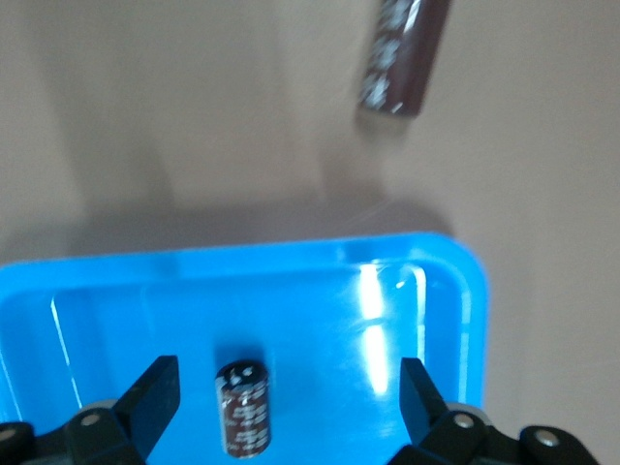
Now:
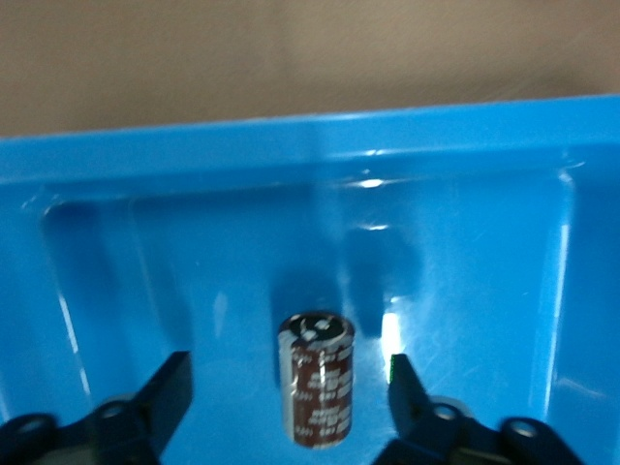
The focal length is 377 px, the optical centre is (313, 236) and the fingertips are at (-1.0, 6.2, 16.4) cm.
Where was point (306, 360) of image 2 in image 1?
[231, 399]
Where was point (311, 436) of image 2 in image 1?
[237, 450]
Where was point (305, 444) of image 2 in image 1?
[235, 455]
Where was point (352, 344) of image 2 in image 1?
[266, 385]
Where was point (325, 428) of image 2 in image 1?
[247, 445]
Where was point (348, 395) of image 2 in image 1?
[264, 421]
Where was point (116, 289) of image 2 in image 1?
[103, 337]
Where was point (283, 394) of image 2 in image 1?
[219, 420]
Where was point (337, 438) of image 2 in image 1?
[258, 451]
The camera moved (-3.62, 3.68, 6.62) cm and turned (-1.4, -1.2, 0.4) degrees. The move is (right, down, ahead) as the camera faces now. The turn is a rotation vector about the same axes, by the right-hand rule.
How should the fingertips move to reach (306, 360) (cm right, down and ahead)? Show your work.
Match in image 1: (231, 399)
Lens distortion: small
Without the rotation = (231, 399) rotated by (1.4, 1.2, -0.4) degrees = (241, 388)
Parallax in x = 241 - 306 = -65 px
Pixels from centre = 241 - 313 = -72 px
Depth = (focal length × move right - pixels from centre × move ahead) / parallax = (377 × (-3.62) - (-72) × 6.62) / (-65) = (-1364.74 - (-476.64)) / (-65) = -888.1 / (-65) = 13.7 cm
Right of the camera = (x - centre x) × depth / focal length = (306 - 313) × 13.7 / 377 = -0.3 cm
Down from the camera = (y - centre y) × depth / focal length = (360 - 236) × 13.7 / 377 = 4.5 cm
From the fingertips = (right, down, depth) - fingertips = (-0.3, 4.5, 13.7) - (-1.0, 6.2, 16.4) = (0.7, -1.7, -2.7) cm
Between the fingers? no
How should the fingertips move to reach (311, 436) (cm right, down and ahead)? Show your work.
Match in image 1: (237, 450)
Lens distortion: small
Without the rotation = (237, 450) rotated by (1.4, 1.2, -0.4) degrees = (248, 438)
Parallax in x = 248 - 311 = -63 px
Pixels from centre = 248 - 313 = -65 px
Depth = (focal length × move right - pixels from centre × move ahead) / parallax = (377 × (-3.62) - (-65) × 6.62) / (-63) = (-1364.74 - (-430.3)) / (-63) = -934.44 / (-63) = 14.8 cm
Right of the camera = (x - centre x) × depth / focal length = (311 - 313) × 14.8 / 377 = -0.1 cm
Down from the camera = (y - centre y) × depth / focal length = (436 - 236) × 14.8 / 377 = 7.9 cm
From the fingertips = (right, down, depth) - fingertips = (-0.1, 7.9, 14.8) - (-1.0, 6.2, 16.4) = (0.9, 1.7, -1.6) cm
Between the fingers? maybe
